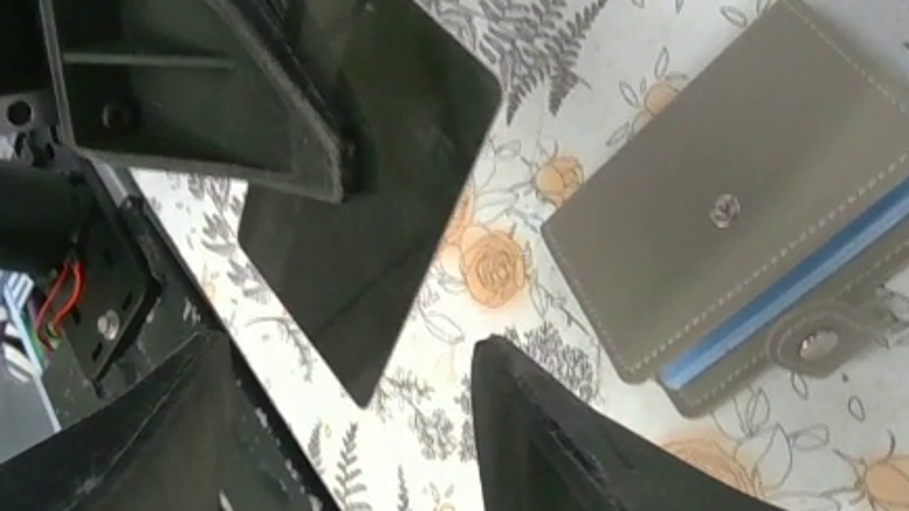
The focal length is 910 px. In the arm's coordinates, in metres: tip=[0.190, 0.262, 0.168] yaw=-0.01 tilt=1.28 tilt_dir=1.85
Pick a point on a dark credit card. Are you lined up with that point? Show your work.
Dark credit card: at (380, 201)
Spot straight below the gripper: (734, 417)
Gap right in the picture ≈ 0.001 m
Gap up in the picture ≈ 0.028 m
Picture right, in the arm's axes = (cos(yaw), sin(yaw)) = (cos(-0.01), sin(-0.01)) = (1.000, -0.010)
Picture up, in the arm's axes = (-sin(yaw), cos(yaw)) = (0.010, 1.000)
Move = gap right × picture right + gap up × picture up = 0.001 × (1.000, -0.010) + 0.028 × (0.010, 1.000) = (0.001, 0.028) m
Target = tip + move = (0.190, 0.262) + (0.001, 0.028) = (0.191, 0.290) m
Distance to move = √(0.001² + 0.028²) = 0.028 m
Lined up (within 0.02 m)? 0.028 ≥ 0.02, so no
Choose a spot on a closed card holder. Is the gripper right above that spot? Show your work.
Closed card holder: at (745, 211)
Spot straight below the gripper: (734, 417)
Gap right in the picture ≈ 0.019 m
Gap up in the picture ≈ 0.052 m
Picture right, in the arm's axes = (cos(yaw), sin(yaw)) = (cos(-0.01), sin(-0.01)) = (1.000, -0.010)
Picture up, in the arm's axes = (-sin(yaw), cos(yaw)) = (0.010, 1.000)
Move = gap right × picture right + gap up × picture up = 0.019 × (1.000, -0.010) + 0.052 × (0.010, 1.000) = (0.020, 0.052) m
Target = tip + move = (0.190, 0.262) + (0.020, 0.052) = (0.210, 0.314) m
Distance to move = √(0.020² + 0.052²) = 0.056 m
Lined up (within 0.02 m)? 0.056 ≥ 0.02, so no
